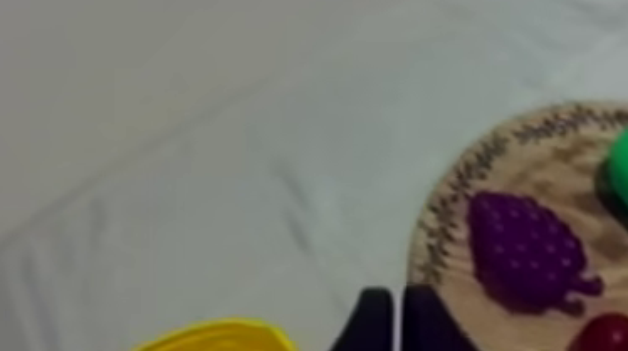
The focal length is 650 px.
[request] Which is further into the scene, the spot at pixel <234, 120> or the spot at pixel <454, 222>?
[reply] the spot at pixel <234, 120>
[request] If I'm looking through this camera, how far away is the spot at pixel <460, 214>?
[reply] 545 millimeters
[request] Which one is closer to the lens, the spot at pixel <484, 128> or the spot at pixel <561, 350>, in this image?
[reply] the spot at pixel <561, 350>
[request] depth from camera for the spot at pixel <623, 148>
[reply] 490 millimeters
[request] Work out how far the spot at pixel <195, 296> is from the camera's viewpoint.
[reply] 568 millimeters
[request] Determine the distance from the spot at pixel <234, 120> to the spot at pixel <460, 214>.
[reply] 263 millimeters
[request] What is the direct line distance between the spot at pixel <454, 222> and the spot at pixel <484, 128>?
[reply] 111 millimeters
